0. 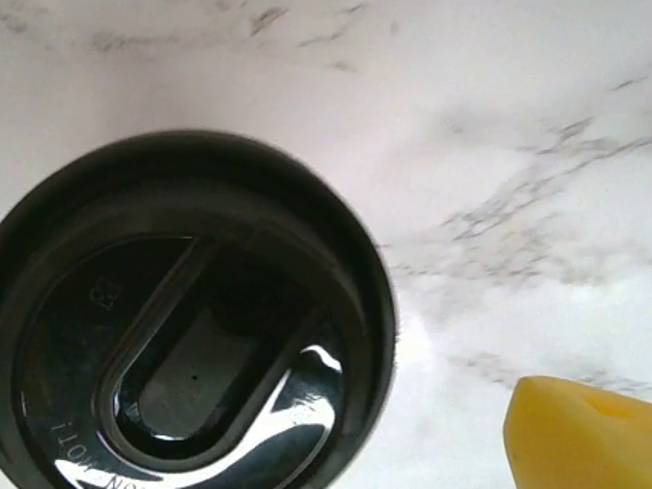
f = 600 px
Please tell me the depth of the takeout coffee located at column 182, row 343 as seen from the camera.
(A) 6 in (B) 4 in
B
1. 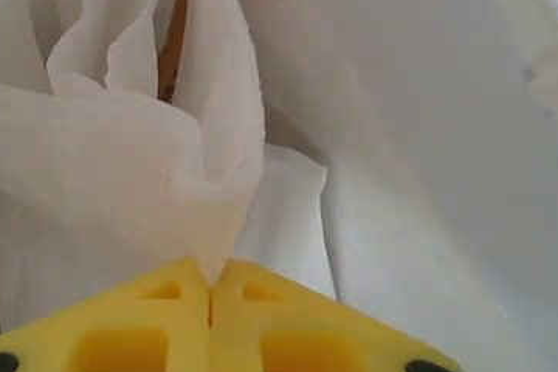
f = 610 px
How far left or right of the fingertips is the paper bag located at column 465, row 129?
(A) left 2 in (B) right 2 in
B
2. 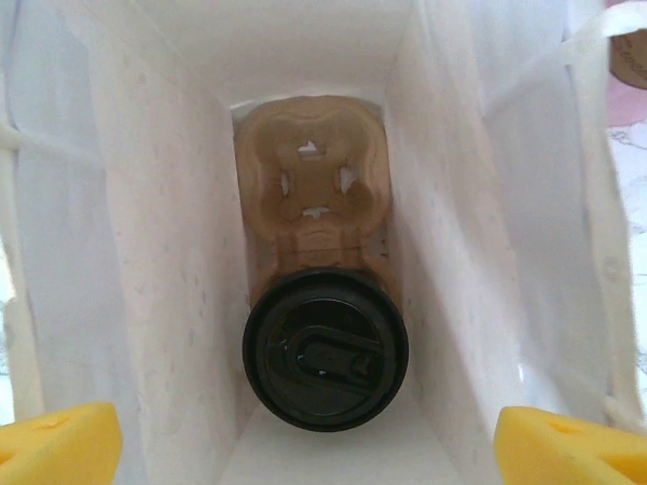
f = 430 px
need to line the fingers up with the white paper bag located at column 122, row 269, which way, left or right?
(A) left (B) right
A
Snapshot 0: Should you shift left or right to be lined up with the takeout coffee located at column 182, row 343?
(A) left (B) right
A
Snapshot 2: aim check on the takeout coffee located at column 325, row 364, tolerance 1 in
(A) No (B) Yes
A
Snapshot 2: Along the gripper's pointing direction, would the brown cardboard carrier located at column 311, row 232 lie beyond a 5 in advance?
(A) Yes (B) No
A
